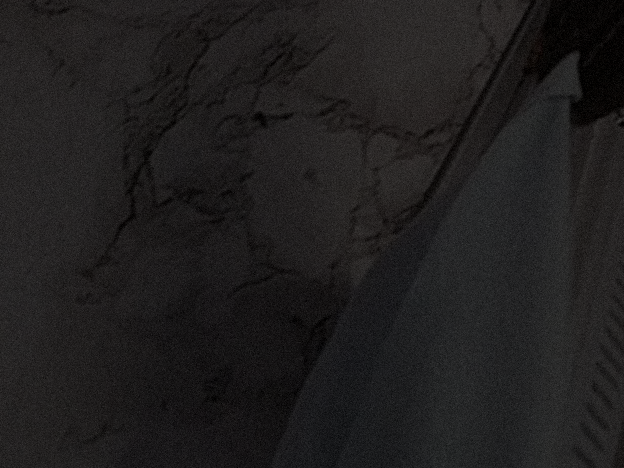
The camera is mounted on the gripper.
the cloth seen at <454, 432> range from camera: 3.6 in.
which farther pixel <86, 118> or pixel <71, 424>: Pixel <86, 118>.
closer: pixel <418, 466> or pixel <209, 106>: Pixel <418, 466>.
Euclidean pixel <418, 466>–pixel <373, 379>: 0.6 in.
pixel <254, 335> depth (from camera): 7.0 in.
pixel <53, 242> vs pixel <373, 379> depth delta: 2.4 in.
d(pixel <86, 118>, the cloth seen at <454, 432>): 5.1 in.
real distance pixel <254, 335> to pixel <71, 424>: 2.1 in.
